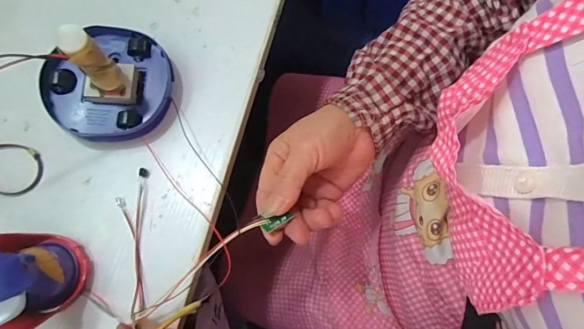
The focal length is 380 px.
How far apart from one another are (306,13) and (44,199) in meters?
0.524

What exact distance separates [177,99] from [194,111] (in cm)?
1.9

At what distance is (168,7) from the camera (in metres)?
0.388

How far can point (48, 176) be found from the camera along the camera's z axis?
0.342 metres

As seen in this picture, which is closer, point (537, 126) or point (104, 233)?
point (537, 126)

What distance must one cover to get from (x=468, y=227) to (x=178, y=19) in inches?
13.00

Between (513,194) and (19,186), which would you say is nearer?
(513,194)

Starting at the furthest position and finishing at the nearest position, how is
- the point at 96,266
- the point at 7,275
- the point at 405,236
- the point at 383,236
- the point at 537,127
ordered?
the point at 383,236 > the point at 405,236 > the point at 96,266 > the point at 7,275 > the point at 537,127

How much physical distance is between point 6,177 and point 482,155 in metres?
0.393

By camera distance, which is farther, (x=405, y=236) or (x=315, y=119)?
(x=405, y=236)

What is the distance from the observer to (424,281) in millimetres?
356

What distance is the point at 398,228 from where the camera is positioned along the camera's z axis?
36.9cm

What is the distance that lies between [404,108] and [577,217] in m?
0.148

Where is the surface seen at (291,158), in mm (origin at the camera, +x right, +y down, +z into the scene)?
(-1, -4, 295)

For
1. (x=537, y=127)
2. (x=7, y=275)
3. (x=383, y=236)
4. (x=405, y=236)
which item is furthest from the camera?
(x=383, y=236)

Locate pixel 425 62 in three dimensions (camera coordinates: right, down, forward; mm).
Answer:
(116, -88, 329)

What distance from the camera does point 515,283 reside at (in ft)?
0.689

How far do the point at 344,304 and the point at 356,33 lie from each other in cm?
52.1

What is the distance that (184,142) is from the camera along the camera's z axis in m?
0.351

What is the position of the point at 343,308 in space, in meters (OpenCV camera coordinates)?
(0.062, 0.174, 0.458)

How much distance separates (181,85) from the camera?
14.18 inches

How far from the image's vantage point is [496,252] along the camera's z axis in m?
0.233

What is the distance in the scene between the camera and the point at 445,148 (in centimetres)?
23.7
